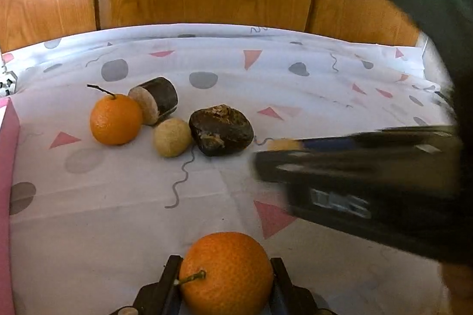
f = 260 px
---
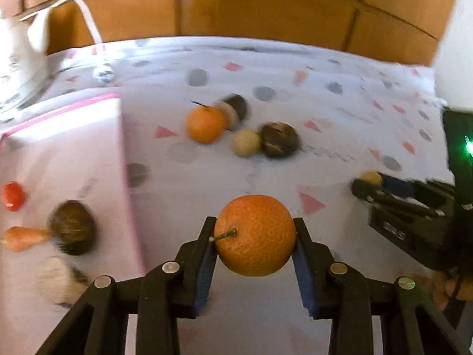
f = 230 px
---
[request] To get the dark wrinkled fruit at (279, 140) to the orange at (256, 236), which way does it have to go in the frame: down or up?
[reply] down
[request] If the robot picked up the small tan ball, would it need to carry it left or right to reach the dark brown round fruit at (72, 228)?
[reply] left
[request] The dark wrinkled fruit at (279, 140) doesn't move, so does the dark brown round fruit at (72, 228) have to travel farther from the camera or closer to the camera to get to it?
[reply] farther
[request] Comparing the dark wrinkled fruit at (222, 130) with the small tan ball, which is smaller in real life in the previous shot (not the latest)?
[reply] the small tan ball
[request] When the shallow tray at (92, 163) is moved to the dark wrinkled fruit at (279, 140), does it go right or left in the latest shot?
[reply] right
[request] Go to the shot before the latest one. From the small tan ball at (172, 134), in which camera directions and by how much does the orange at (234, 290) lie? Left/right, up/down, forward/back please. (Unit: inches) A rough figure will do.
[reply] 1 inch right, 3 inches down and 3 inches back
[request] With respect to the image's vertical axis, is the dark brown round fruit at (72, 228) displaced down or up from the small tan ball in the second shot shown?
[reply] down
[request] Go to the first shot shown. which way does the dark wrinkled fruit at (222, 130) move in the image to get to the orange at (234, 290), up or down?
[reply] down
